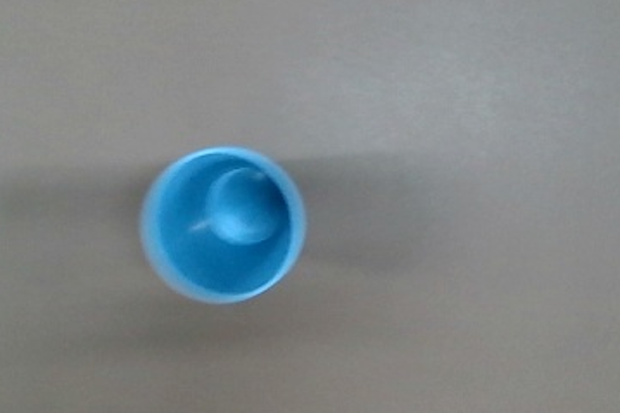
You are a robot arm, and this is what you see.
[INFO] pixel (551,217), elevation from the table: 0.0 cm
